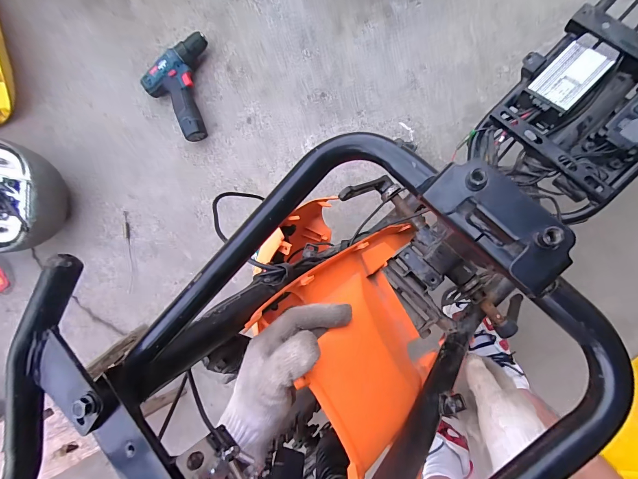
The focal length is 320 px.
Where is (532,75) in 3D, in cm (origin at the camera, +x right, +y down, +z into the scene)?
(31.9, -24.3, 47.4)

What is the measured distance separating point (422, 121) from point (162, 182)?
0.637 metres

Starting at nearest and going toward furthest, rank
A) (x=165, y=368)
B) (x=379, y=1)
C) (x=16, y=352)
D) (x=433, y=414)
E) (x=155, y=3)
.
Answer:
(x=16, y=352) < (x=165, y=368) < (x=433, y=414) < (x=379, y=1) < (x=155, y=3)

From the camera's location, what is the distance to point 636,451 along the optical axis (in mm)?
668

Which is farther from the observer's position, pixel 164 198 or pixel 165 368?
pixel 164 198

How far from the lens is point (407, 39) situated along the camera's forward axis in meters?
0.706

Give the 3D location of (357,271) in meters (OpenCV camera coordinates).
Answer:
(0.053, 0.045, 0.433)

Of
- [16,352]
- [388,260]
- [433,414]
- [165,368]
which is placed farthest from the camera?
[388,260]

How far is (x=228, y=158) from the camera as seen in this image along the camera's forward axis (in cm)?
79.0

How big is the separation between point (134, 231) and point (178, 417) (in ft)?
1.566

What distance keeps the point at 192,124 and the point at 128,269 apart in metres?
0.404

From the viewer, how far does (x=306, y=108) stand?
753mm

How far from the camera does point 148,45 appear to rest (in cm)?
80.6

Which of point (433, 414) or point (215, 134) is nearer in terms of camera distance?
point (433, 414)

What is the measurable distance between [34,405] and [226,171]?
635 millimetres

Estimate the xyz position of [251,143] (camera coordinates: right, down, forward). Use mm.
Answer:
(-159, -226, 780)

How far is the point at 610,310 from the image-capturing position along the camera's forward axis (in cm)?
64.8

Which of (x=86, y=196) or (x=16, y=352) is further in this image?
(x=86, y=196)

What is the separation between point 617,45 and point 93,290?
1.198 m

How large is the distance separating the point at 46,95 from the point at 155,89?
0.311 m

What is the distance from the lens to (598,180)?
17.45 inches

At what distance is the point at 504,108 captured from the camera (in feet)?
1.597

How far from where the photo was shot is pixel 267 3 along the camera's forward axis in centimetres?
74.9
